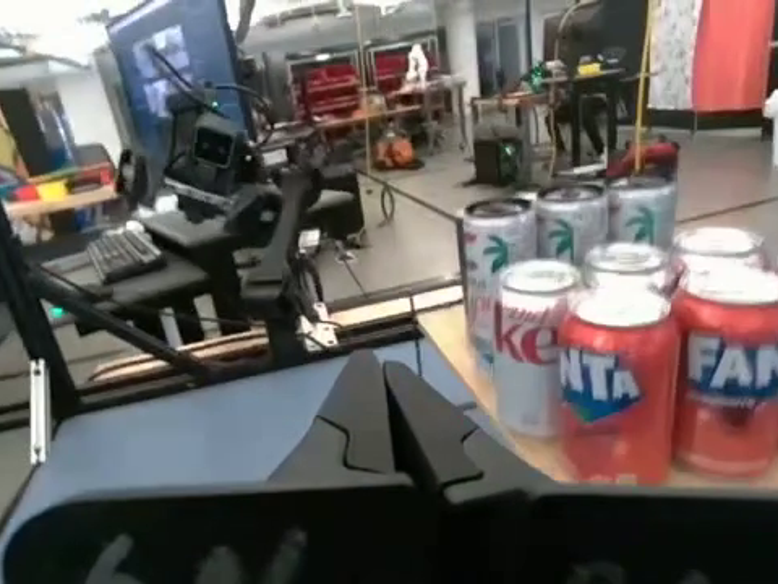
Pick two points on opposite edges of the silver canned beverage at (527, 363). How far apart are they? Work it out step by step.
Actual size ≈ 13.0 cm
Opposite edges: (517, 431), (544, 259)
Size in pixels = √((544 - 517)² + (431 - 259)²) = 174 px
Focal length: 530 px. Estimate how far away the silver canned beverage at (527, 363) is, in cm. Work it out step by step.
Distance = focal length × actual size / size in pixels = 530 × 13.0 / 174 = 39.6 cm
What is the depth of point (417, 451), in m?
0.080
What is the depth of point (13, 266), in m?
0.771
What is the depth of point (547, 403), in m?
0.374
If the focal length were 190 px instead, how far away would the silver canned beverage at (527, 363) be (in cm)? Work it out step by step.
Distance = focal length × actual size / size in pixels = 190 × 13.0 / 174 = 14.2 cm
